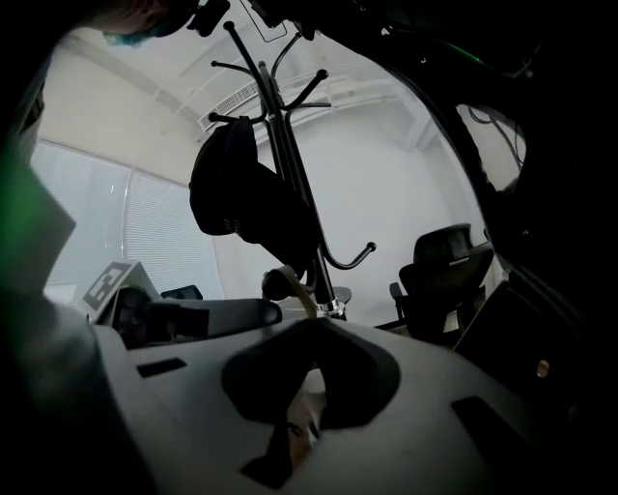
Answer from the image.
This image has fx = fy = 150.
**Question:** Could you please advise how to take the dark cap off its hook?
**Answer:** Lift it gently upward.

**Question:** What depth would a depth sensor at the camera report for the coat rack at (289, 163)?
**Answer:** roughly 0.23 m

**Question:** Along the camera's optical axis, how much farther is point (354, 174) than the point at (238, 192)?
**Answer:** roughly 1.45 m

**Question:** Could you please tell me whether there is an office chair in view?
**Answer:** Yes, there is a dark office chair in view.

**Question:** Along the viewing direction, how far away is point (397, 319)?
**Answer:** roughly 1.40 m

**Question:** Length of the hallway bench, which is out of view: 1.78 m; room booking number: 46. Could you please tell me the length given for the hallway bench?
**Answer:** The length given for the hallway bench is 1.78 m.

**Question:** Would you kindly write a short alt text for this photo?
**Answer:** A dim, wide-angle view of a room with a dark stand, a chair and window blinds.

